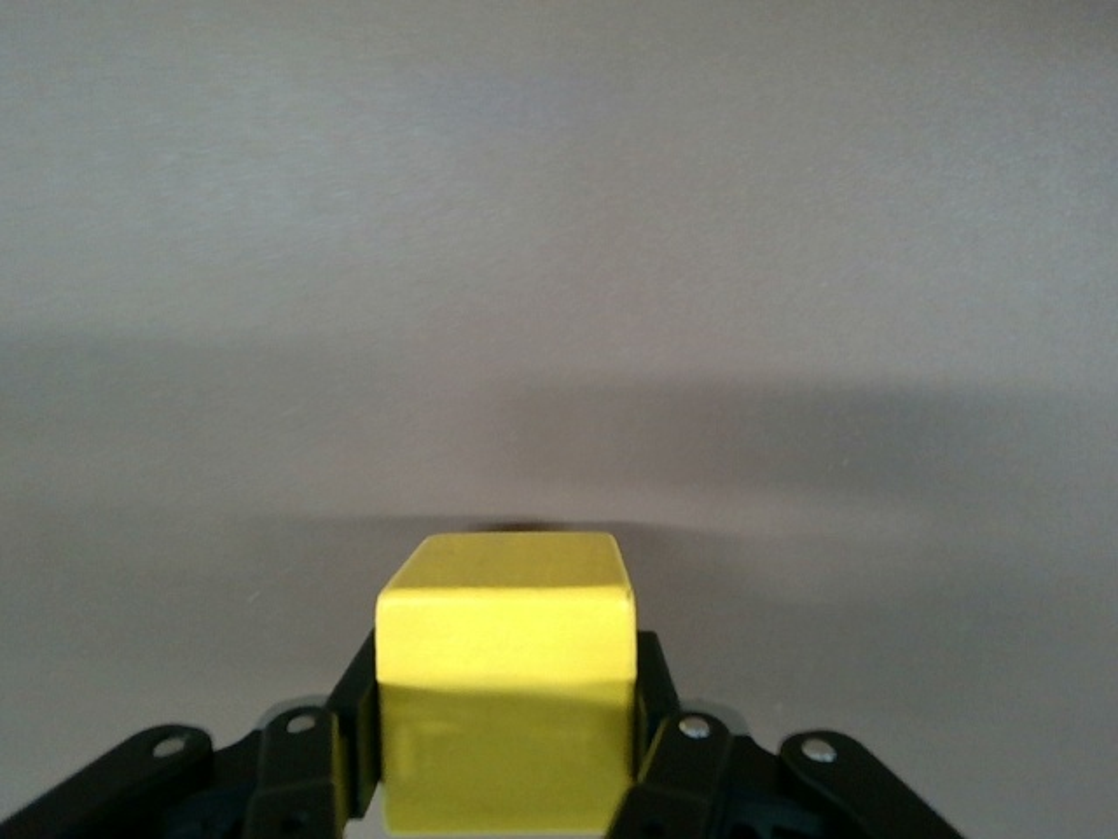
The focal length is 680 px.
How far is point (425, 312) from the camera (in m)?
0.185
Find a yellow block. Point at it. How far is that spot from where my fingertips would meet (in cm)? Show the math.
Where the fingertips would meet: at (518, 668), depth ≈ 16.4 cm
Yellow block: at (507, 630), depth ≈ 12.7 cm
Forward = object depth - fingertip depth = 12.7 - 16.4 = -3.7 cm
Right of the fingertips ≈ 0.0 cm
Down from the fingertips ≈ -2.1 cm
Total distance = √(forward² + right² + down²) = √((-3.7)² + 0.0² + (-2.1)²) = 4.3 cm
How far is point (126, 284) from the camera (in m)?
0.186
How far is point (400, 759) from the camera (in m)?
0.128
